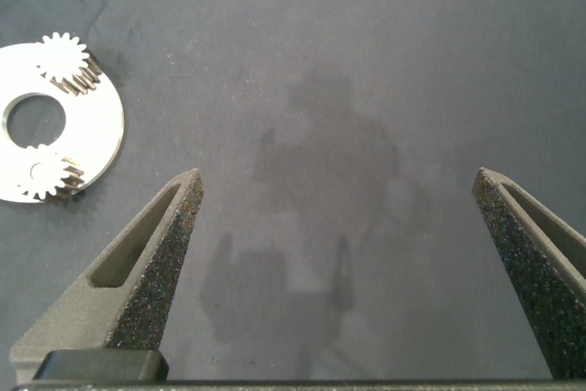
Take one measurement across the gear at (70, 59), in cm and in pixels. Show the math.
Actual size ≈ 4.0 cm
Opposite edges: (54, 83), (82, 43)
Size in pixels = √((82 - 54)² + (83 - 43)²) = 49 px
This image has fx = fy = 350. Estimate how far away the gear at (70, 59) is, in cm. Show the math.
Distance = focal length × actual size / size in pixels = 350 × 4.0 / 49 = 28.6 cm
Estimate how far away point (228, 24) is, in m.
0.34
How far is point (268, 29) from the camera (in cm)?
34.1
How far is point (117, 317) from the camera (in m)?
0.07
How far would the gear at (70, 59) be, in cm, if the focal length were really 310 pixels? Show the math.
Distance = focal length × actual size / size in pixels = 310 × 4.0 / 49 = 25.3 cm
